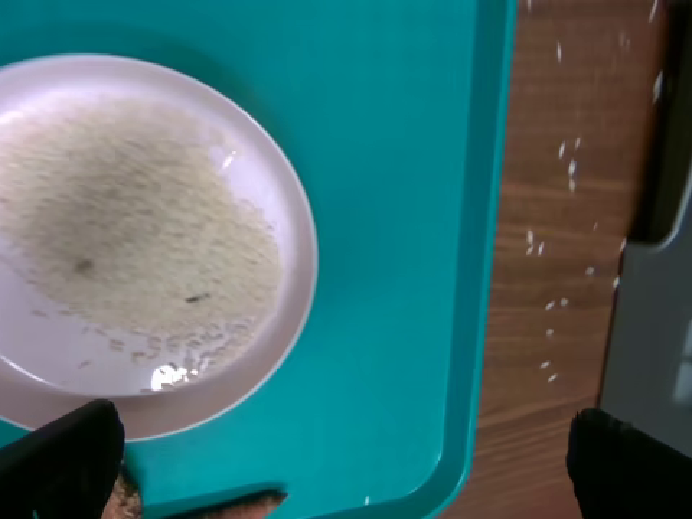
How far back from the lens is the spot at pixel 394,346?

It's about 11.7 inches away.

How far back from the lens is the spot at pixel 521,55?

It's about 10.7 inches away.

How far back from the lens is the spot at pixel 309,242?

It's about 10.0 inches away.

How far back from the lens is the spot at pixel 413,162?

It's about 10.6 inches away.

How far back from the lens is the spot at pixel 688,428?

It's about 11.6 inches away.

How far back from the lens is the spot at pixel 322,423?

It's about 11.6 inches away.

